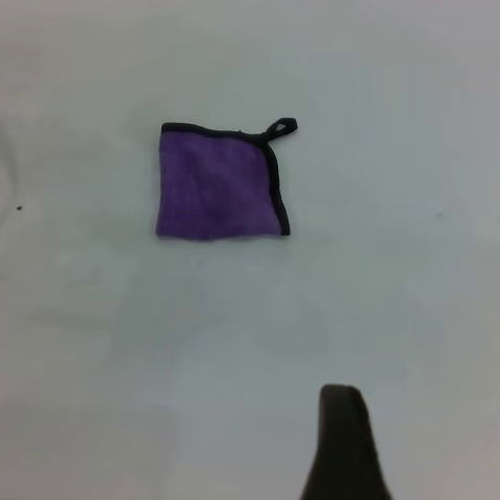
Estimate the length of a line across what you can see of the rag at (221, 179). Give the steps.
Physical span ≈ 10.7 cm
Opposite edges: (160, 179), (278, 179)
Span in the image = 278 − 160 = 118 px
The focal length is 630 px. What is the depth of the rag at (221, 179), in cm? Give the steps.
Depth = focal length × physical span ÷ span in the image = 630 × 10.7 ÷ 118 = 57.1 cm
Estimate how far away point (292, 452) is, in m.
0.458
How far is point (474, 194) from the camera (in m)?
0.578
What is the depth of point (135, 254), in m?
0.541
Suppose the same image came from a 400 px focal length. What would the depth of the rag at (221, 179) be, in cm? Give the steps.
Depth = focal length × physical span ÷ span in the image = 400 × 10.7 ÷ 118 = 36.3 cm
